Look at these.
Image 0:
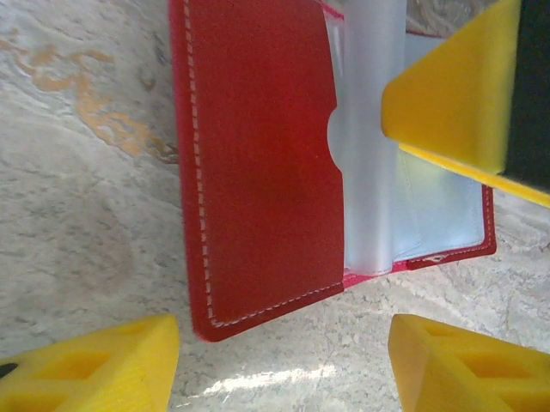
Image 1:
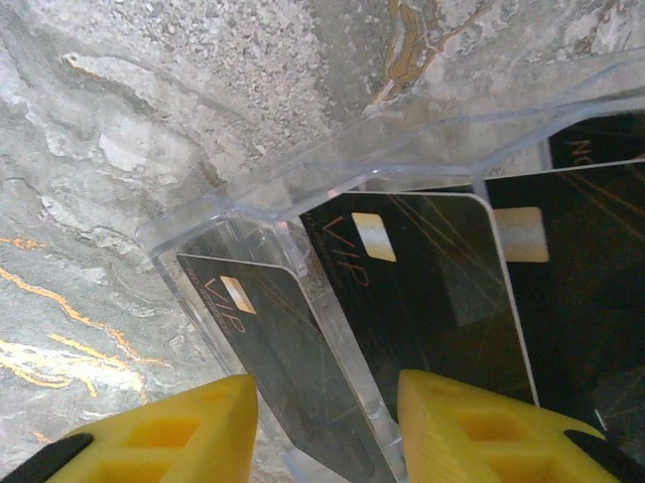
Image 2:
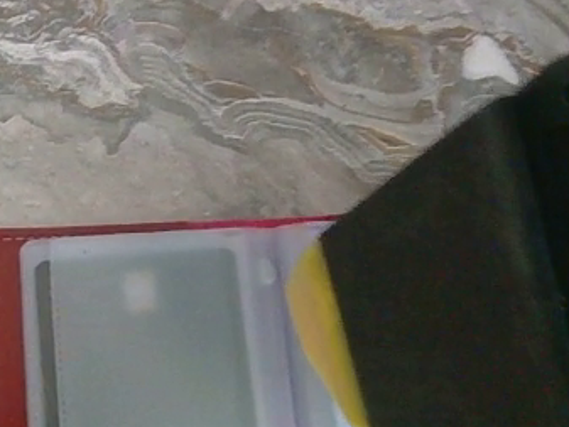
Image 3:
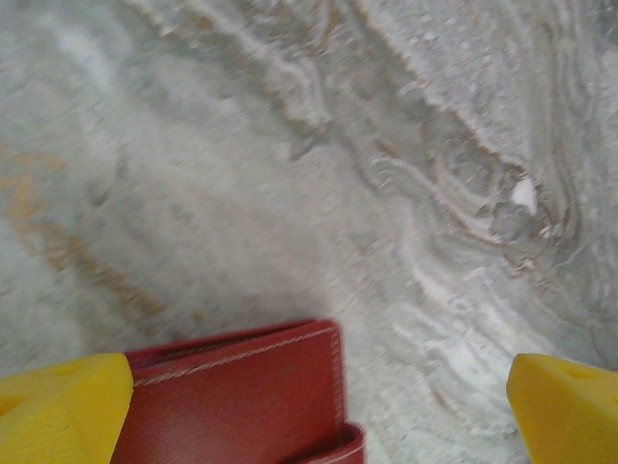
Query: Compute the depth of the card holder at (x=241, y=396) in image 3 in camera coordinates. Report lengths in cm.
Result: The range from the camera to the card holder at (x=241, y=396) in image 3 is 11.4 centimeters.
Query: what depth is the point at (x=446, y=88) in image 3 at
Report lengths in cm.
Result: The point at (x=446, y=88) in image 3 is at a depth of 17.0 centimeters.
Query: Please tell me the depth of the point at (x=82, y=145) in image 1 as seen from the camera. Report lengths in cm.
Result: The point at (x=82, y=145) in image 1 is at a depth of 10.0 centimeters.
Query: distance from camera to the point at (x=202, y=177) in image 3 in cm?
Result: The point at (x=202, y=177) in image 3 lies at roughly 12.1 centimeters from the camera.
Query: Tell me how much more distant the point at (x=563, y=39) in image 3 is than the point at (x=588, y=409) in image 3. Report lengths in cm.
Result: From the viewpoint, the point at (x=563, y=39) in image 3 is farther than the point at (x=588, y=409) in image 3 by approximately 14.4 centimeters.
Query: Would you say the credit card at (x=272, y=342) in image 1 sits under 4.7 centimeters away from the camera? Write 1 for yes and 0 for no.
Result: 0
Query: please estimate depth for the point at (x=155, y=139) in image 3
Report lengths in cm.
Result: Relative to the camera, the point at (x=155, y=139) in image 3 sits at a depth of 11.4 centimeters.
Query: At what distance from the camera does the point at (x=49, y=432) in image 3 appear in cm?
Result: Judging by eye, the point at (x=49, y=432) in image 3 is 6.7 centimeters from the camera.
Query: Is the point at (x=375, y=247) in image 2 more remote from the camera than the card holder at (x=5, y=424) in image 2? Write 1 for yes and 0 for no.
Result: 0
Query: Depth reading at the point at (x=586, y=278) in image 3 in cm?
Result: The distance between the lens and the point at (x=586, y=278) in image 3 is 23.0 centimeters.
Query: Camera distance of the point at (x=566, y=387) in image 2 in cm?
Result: The distance from the camera to the point at (x=566, y=387) in image 2 comes out to 9.5 centimeters.
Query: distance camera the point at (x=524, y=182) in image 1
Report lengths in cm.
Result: Along the camera's viewing axis, the point at (x=524, y=182) in image 1 is 6.2 centimeters out.
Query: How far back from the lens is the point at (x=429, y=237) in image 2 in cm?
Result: Relative to the camera, the point at (x=429, y=237) in image 2 sits at a depth of 10.3 centimeters.
